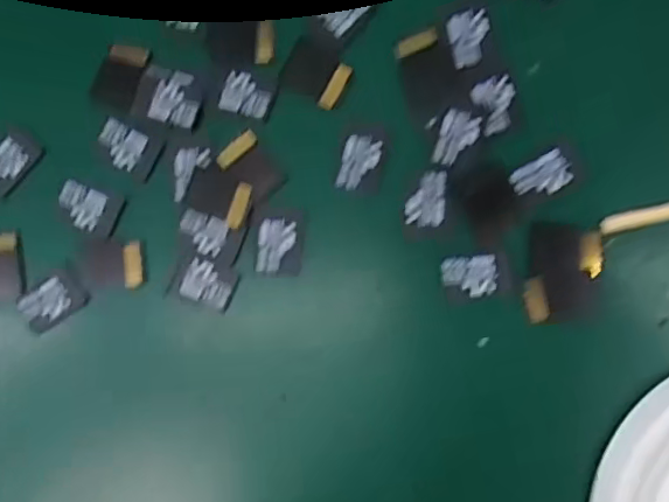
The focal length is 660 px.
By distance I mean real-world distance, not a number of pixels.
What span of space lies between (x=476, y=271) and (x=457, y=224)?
0.41 inches

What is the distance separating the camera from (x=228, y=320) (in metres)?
0.144

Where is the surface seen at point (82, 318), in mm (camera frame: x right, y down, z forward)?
(-56, 15, 148)

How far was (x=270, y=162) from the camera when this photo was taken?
14.3 centimetres

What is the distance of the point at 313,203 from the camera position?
0.141 m

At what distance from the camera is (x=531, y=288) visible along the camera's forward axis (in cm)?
13.2

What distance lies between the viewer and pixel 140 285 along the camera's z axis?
0.146 meters

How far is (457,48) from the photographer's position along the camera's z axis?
0.452ft

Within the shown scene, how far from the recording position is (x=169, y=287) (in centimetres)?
14.5

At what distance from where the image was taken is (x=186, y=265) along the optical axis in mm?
145

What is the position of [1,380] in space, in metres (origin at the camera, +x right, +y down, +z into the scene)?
(-0.075, 0.029, 0.151)

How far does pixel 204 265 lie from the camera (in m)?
0.144

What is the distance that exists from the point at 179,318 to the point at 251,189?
1.27 inches

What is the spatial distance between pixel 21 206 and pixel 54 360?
36 mm

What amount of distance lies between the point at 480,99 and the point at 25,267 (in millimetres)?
107

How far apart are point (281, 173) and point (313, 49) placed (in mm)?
28

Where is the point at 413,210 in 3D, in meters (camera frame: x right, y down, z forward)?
(0.017, -0.008, 0.137)

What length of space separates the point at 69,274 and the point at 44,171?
0.024 meters
